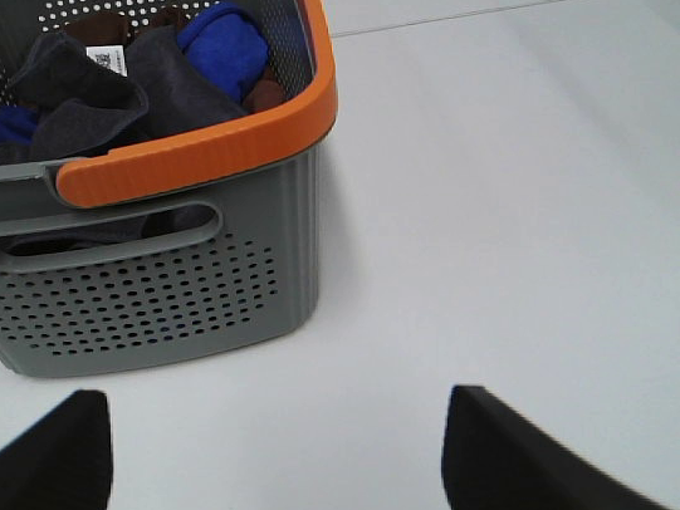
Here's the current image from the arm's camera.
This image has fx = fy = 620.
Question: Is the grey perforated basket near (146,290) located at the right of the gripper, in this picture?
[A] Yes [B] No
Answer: [B]

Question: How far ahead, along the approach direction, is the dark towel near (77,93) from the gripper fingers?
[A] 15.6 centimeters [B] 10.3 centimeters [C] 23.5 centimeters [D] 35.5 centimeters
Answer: [D]

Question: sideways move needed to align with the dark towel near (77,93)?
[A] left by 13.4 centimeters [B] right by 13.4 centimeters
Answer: [A]

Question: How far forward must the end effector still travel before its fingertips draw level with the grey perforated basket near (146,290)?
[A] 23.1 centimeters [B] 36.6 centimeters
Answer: [A]

